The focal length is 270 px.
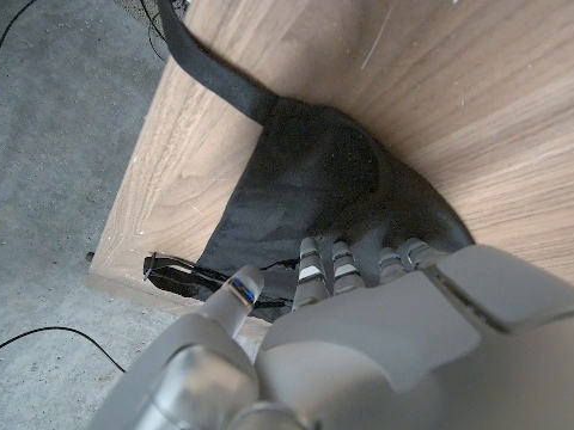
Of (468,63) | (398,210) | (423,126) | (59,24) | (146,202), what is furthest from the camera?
(59,24)

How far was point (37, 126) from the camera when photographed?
84.3 centimetres

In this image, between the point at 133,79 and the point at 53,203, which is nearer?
the point at 53,203

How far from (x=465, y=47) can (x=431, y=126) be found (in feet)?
0.104

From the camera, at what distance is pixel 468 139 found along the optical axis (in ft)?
0.381

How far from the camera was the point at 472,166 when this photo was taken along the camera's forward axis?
12.7 cm

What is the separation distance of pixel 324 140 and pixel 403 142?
0.040 meters

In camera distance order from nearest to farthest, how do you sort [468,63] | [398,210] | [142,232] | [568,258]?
[468,63], [398,210], [568,258], [142,232]

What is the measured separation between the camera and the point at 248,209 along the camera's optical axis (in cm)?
19.4

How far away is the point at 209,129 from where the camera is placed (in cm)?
15.6

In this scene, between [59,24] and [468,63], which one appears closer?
[468,63]

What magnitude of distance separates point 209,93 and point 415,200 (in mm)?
114

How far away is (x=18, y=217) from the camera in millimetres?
767

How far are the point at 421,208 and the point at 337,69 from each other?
76 mm

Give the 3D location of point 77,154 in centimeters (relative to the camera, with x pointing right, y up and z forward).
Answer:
(-63.7, 16.8, 87.8)

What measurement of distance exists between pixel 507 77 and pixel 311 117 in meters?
0.077

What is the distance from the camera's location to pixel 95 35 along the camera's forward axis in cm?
99.6

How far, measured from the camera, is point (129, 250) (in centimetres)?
39.5

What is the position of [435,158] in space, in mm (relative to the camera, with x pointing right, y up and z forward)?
(76, 26, 129)

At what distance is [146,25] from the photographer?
1.109 metres

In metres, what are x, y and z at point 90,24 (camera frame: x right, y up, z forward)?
(-0.672, 0.604, 0.996)

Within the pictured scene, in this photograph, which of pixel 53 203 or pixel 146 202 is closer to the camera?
pixel 146 202

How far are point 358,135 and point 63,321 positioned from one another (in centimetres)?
94.1
